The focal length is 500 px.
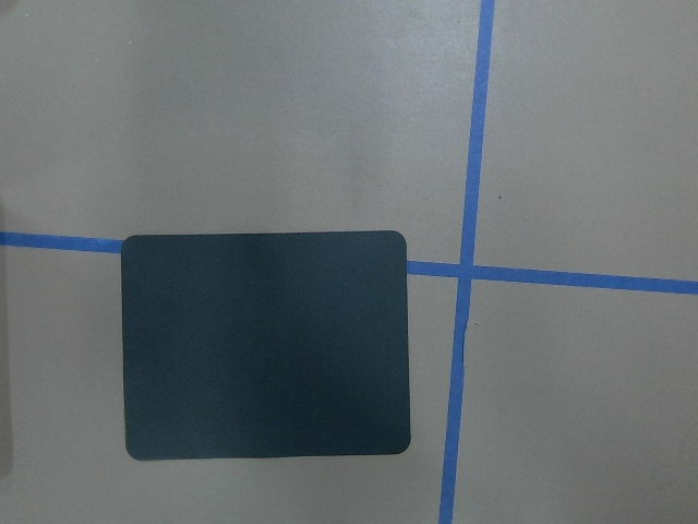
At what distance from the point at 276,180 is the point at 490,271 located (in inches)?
6.76

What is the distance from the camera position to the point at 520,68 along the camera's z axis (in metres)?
0.373

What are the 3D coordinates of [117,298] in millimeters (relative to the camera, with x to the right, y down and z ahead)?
(-170, 28, 369)

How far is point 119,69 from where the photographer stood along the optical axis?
36.7 centimetres

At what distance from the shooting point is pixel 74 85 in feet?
1.202

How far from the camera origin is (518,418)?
1.231ft

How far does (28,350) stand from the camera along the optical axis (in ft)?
1.206

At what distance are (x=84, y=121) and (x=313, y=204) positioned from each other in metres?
0.178

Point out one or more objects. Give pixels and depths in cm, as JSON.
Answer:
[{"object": "black mat", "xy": [264, 345], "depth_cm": 37.0}]

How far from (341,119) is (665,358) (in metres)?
0.301

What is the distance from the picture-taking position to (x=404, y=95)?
1.218 ft

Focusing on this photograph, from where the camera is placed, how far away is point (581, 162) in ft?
1.227

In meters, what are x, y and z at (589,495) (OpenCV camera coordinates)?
(0.180, 0.176, 0.377)

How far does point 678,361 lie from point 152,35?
460 mm

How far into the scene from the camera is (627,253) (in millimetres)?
375
